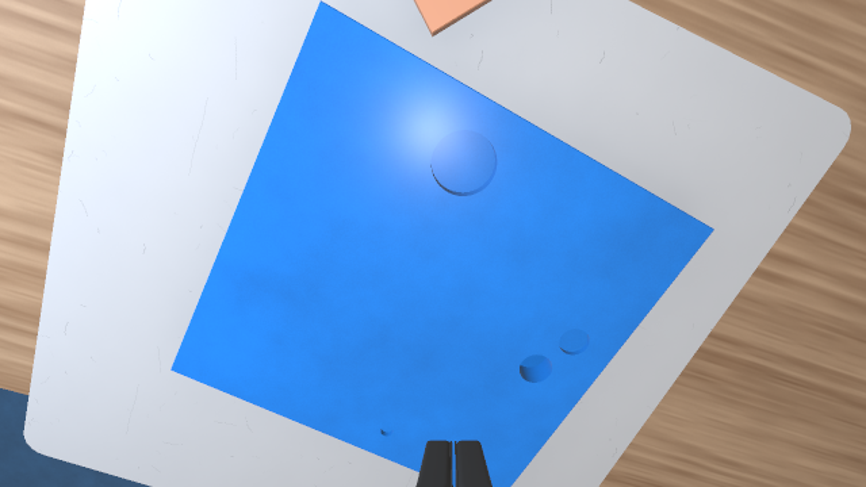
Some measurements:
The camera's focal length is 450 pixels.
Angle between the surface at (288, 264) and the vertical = 90 deg
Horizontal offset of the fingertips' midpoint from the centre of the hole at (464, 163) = 10.2 centimetres
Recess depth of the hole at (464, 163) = 0.8 centimetres
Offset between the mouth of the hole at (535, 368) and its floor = 1.4 centimetres
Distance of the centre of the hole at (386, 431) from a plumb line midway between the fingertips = 6.5 centimetres
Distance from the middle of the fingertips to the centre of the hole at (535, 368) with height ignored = 5.0 centimetres
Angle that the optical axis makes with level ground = 70 deg
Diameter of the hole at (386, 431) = 0.7 centimetres
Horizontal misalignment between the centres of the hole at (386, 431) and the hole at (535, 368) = 9.4 centimetres
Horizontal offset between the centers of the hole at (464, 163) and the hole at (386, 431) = 16.2 centimetres
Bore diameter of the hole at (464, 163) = 3.1 centimetres
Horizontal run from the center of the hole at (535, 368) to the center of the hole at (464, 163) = 12.1 centimetres
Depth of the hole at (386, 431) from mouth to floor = 0.3 centimetres
